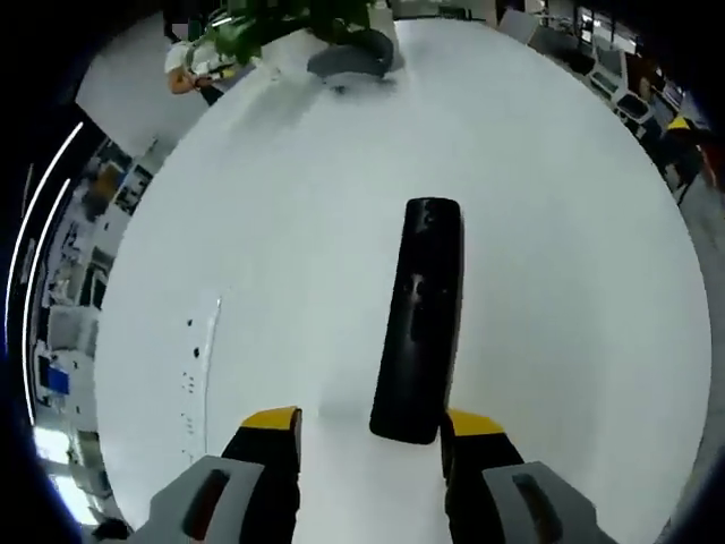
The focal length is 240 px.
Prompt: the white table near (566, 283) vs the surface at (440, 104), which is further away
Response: Looks like the surface at (440, 104).

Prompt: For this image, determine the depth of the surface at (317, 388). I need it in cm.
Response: The surface at (317, 388) sits about 15.2 cm away.

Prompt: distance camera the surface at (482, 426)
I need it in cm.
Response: Maybe 8.1 cm.

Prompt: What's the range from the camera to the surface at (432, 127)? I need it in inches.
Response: 8.1 in.

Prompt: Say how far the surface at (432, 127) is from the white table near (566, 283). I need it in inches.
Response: Roughly 7.9 in in a straight line.

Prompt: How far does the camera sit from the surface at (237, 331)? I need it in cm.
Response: Estimated at 18.0 cm.

